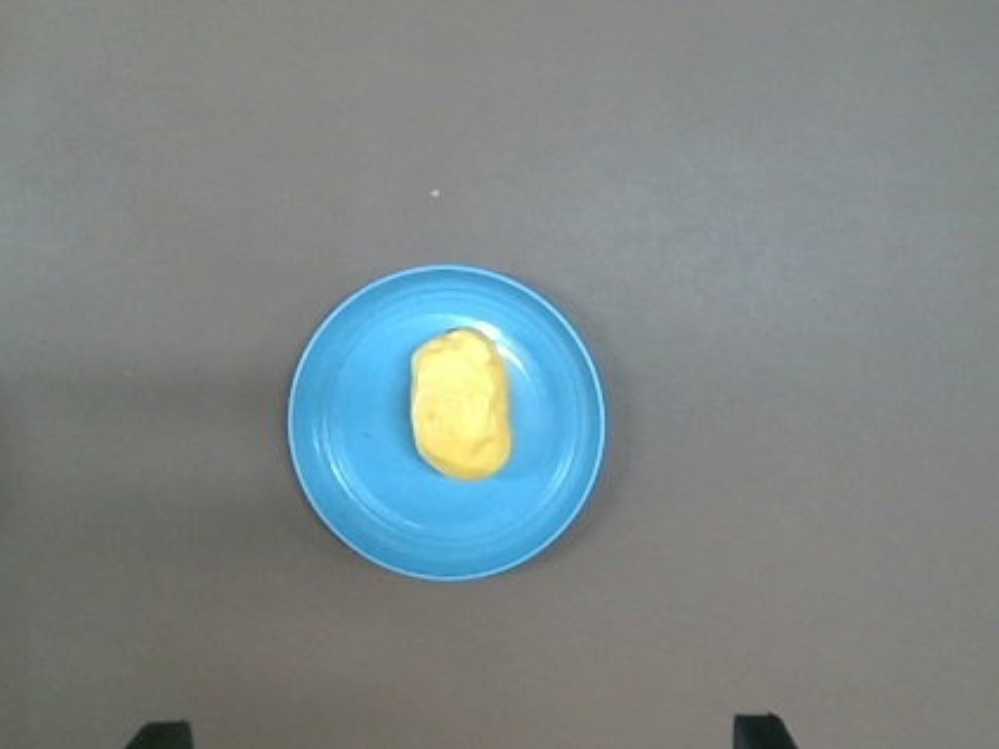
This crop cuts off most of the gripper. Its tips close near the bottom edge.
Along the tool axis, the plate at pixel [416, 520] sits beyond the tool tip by 0.421 meters.
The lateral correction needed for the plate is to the left.
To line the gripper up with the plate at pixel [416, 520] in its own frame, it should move 0.055 meters left and 0.067 meters down.
